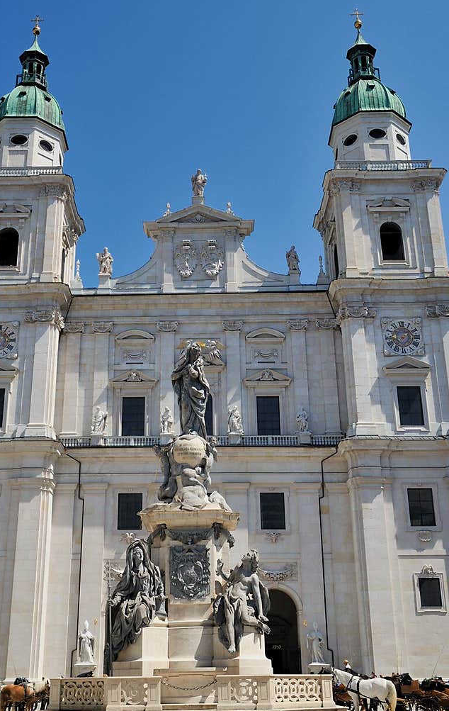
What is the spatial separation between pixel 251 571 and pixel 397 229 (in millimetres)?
25375

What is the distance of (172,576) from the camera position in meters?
17.8

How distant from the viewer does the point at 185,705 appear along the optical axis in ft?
50.0

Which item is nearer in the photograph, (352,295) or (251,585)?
(251,585)

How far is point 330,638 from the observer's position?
32592mm

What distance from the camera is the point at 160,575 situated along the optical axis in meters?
17.9

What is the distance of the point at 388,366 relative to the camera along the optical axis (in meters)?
35.9

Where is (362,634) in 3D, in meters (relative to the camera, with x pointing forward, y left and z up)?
(32.02, -5.27, -10.63)

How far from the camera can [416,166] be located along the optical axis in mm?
40460

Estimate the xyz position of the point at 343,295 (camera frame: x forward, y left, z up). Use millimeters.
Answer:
(36982, -5262, 2661)

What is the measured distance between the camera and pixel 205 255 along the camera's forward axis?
3906cm

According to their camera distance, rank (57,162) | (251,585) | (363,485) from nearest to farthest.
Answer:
(251,585), (363,485), (57,162)

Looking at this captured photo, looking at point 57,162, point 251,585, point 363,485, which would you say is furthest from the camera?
point 57,162

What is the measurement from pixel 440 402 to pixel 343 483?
5.44 metres

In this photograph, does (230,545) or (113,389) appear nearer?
(230,545)

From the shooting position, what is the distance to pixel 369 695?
1840cm

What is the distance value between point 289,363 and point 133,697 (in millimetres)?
23361

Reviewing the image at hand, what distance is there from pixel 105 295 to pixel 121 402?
16.5 feet

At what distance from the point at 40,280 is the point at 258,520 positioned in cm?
1431

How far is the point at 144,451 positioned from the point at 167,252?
9.81 metres

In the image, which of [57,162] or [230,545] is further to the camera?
[57,162]

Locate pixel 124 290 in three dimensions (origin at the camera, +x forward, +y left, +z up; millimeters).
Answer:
(38679, 4675, 3007)

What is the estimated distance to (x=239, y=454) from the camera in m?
34.9
